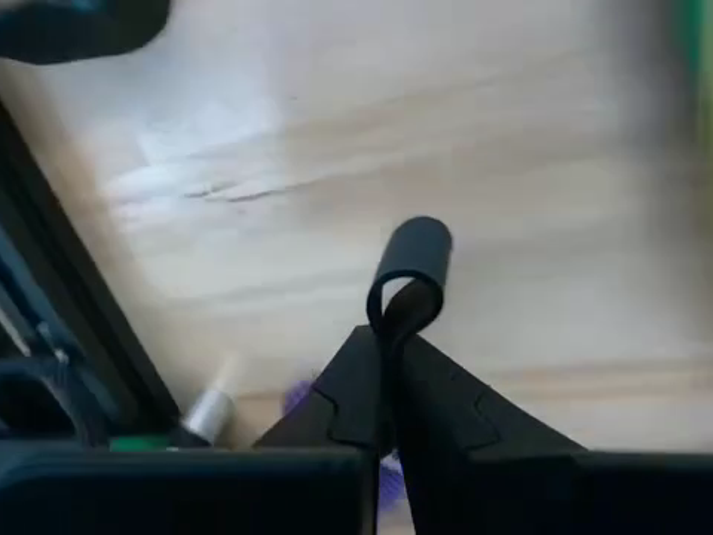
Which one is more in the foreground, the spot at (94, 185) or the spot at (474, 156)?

spot at (474, 156)

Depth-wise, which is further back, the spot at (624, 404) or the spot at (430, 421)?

spot at (624, 404)

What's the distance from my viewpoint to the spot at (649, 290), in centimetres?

11.5

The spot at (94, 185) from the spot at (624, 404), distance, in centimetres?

15.8

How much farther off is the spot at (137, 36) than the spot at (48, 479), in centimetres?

7.4

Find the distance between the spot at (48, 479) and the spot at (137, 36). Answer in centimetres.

10.4

